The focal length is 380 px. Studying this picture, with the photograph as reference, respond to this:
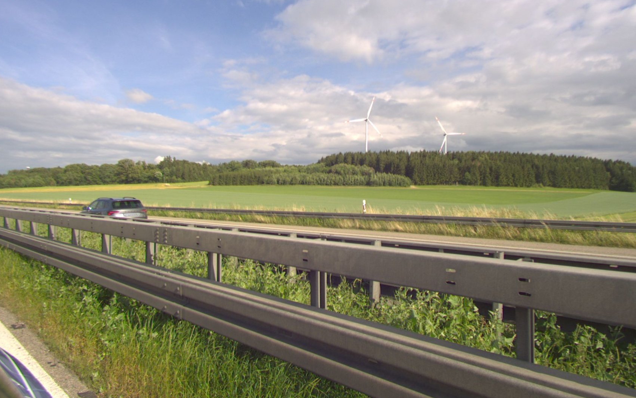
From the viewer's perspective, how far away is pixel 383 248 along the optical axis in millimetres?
11746

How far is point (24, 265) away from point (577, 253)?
1267 cm

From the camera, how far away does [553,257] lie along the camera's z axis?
971 centimetres

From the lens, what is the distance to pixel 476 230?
1499 cm

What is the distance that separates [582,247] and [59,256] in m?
13.4

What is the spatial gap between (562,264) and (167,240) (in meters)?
12.9

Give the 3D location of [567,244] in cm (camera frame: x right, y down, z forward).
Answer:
(831, 146, 1257)

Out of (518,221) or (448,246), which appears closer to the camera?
(448,246)

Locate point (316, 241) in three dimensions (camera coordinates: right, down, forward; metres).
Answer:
(-0.06, 1.50, 13.69)

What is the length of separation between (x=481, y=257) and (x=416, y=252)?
1.73 metres

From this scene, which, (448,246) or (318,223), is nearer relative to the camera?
(448,246)

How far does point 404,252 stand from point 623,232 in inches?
292

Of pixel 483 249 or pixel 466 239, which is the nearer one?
pixel 483 249

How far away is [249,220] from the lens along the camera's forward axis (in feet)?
78.4

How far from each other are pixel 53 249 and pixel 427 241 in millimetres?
10974

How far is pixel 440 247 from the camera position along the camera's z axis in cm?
1151

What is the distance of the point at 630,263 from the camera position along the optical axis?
9.07m

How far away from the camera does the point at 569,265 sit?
874cm

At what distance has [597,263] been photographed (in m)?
8.96

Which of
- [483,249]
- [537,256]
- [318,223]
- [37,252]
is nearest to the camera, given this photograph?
[37,252]

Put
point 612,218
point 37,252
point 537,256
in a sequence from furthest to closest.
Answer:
point 612,218 > point 537,256 > point 37,252

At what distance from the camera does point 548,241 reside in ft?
42.9

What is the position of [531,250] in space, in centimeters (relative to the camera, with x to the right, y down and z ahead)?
(615, 145, 1087)
